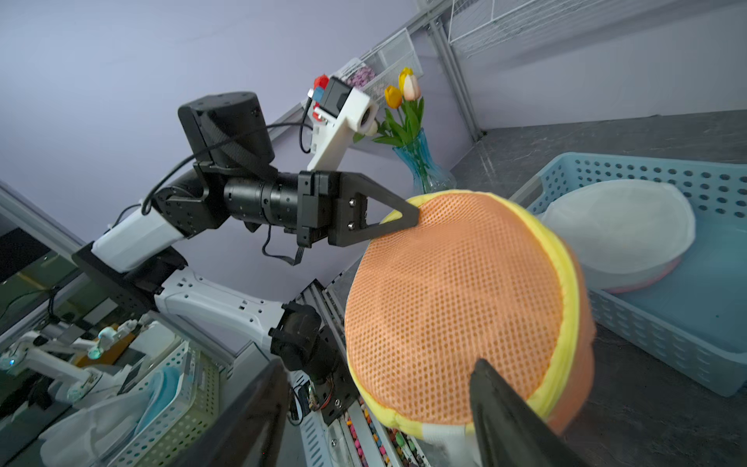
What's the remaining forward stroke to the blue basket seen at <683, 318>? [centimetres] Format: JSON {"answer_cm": 15.7}
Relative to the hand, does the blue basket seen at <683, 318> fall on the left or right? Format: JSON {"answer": "right"}
